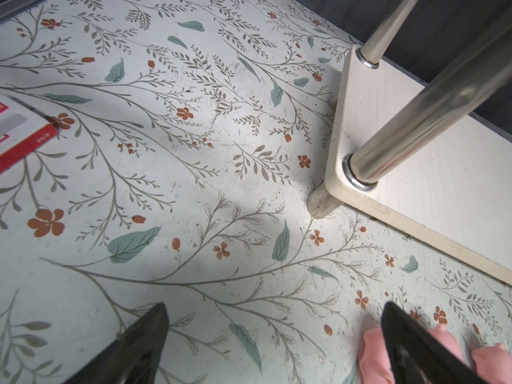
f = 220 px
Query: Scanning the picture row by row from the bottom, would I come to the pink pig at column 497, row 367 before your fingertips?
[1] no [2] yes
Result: 2
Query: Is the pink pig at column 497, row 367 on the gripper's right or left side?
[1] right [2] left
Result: 1
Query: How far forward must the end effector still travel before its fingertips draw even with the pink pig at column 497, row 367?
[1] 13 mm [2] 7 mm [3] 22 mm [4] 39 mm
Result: 4
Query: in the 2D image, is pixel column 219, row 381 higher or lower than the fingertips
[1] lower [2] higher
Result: 1
